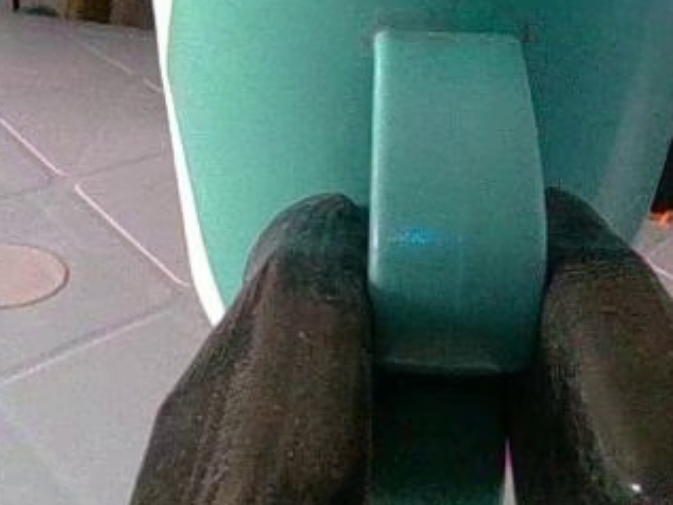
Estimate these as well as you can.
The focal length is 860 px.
[request] Work out how far point (170, 408) is from the camera's viewpoint. Give it in cm. No need to be exact. Format: JSON
[reply] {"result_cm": 7}
[request] When you look at this photo, can you tell me which of the two, point (11, 393) or point (487, 276), is positioned farther away from the camera that took it? Format: JSON
[reply] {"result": "point (11, 393)"}
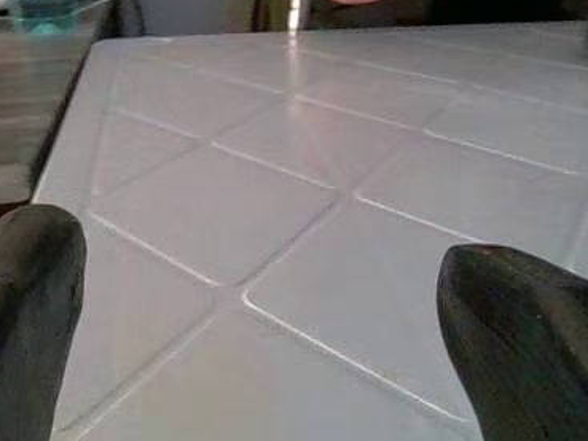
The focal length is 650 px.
[request] Work out how far point (195, 427) is from the camera's viewpoint. Give it in cm. No need to be exact. Format: JSON
[reply] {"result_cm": 20}
[request] When you look at this photo, can you tell me which of the two, point (526, 440) or point (236, 228), is positioned farther away from the camera that took it? Format: JSON
[reply] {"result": "point (236, 228)"}
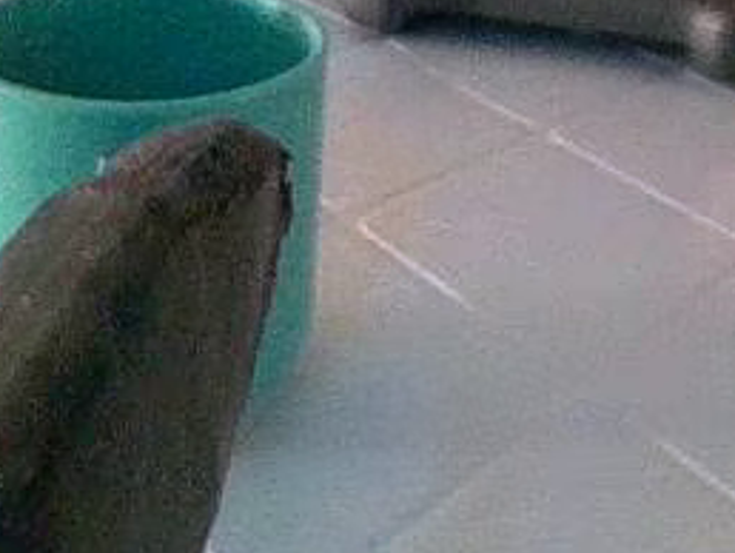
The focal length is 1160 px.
[request] Work out how far point (212, 260) is from the camera's viewpoint. Give it in cm. No need to be exact. Format: JSON
[reply] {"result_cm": 8}
[request] When you look at this photo, can you tell me which of the two, point (502, 314) or point (474, 78), is positioned farther away from the camera that took it? Format: JSON
[reply] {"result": "point (474, 78)"}
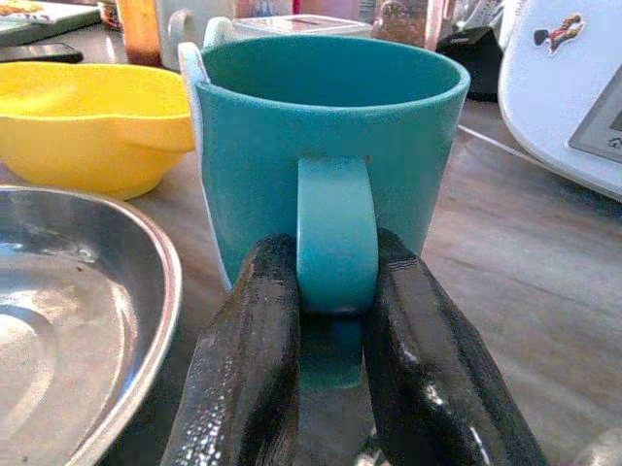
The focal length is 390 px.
[request] Work out how far point (516, 118) is from the camera's viewpoint. Give it in cm. No need to be exact. Format: JSON
[reply] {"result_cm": 26}
[request] When you look at this photo, can you tell me which of the two, point (143, 110) or point (401, 74), is positioned farther away from the camera that took it? Format: JSON
[reply] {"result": "point (143, 110)"}
